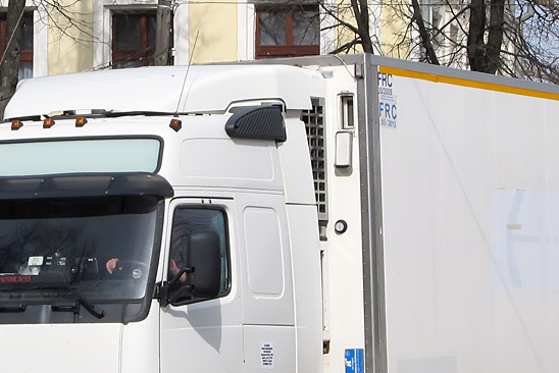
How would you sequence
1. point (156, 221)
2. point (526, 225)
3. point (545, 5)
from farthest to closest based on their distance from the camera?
point (545, 5) > point (526, 225) > point (156, 221)

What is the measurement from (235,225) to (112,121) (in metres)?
1.10

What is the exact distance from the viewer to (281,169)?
11.5 m

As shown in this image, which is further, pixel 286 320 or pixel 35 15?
pixel 35 15

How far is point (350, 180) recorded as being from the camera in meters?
11.9

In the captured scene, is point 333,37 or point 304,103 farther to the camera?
point 333,37

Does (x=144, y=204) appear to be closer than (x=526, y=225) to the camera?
Yes

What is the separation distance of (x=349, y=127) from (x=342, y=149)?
179 millimetres

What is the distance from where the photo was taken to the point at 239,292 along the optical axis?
11.0 metres

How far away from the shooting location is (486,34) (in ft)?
75.1

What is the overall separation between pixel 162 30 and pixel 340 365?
9.84 meters

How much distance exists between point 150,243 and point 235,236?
84 cm

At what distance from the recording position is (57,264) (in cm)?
1038

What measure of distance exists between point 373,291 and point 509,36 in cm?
1214

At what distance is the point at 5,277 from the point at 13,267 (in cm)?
8

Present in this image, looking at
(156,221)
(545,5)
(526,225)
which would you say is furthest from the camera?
(545,5)

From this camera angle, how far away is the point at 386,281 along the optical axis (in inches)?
468

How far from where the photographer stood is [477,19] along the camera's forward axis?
2207cm

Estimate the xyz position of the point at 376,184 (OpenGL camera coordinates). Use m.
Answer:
(0.72, 0.01, -11.88)

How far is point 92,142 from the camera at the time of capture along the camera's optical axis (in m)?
10.8

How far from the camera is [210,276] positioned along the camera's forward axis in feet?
34.1

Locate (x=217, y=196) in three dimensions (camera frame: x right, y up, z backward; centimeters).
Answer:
(-42, -7, -1089)

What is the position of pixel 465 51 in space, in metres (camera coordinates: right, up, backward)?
(2.85, 2.07, -24.60)
